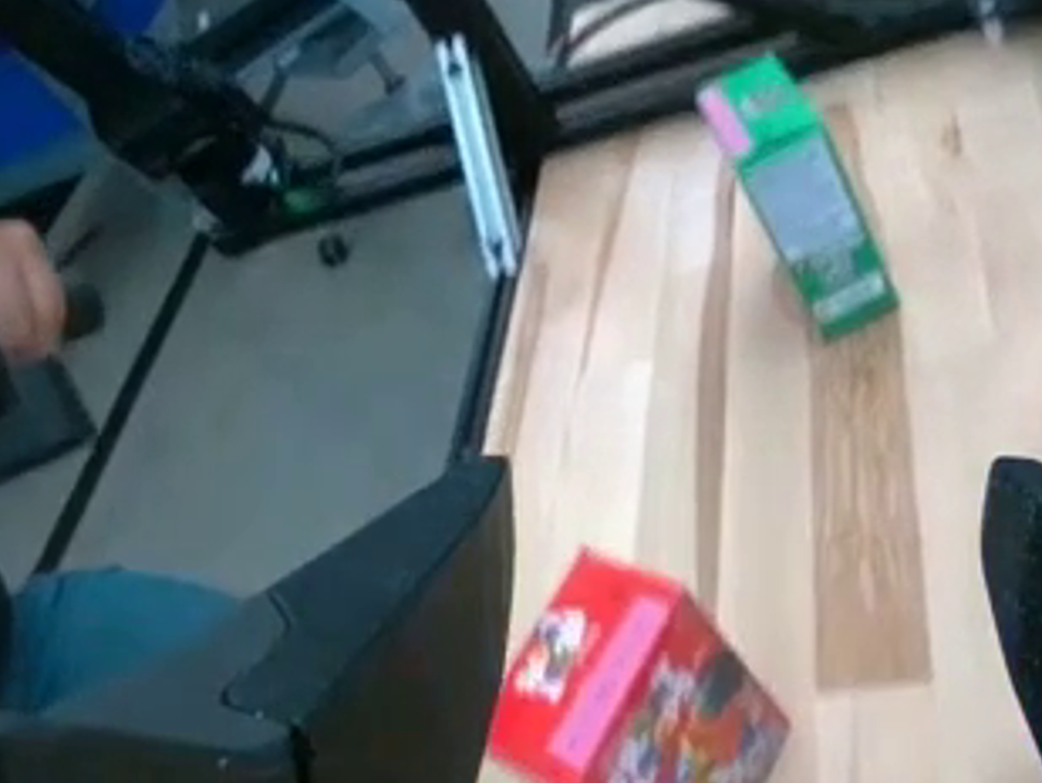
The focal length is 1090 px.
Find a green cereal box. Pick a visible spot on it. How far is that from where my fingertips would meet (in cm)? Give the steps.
Where the fingertips would meet: pixel (756, 508), depth: about 10.9 cm
Green cereal box: pixel (757, 109), depth: about 49.6 cm
Forward = object depth - fingertip depth = 49.6 - 10.9 = 38.7 cm
Right of the fingertips: about 3.8 cm
Down from the fingertips: about -11.5 cm
Total distance = sqrt(forward^2 + right^2 + down^2) = sqrt(38.7^2 + 3.8^2 + (-11.5)^2) = 40.6 cm
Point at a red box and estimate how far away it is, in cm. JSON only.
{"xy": [635, 720], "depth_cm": 33.6}
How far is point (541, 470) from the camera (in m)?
0.57
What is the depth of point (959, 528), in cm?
45.5
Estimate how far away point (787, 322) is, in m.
0.57
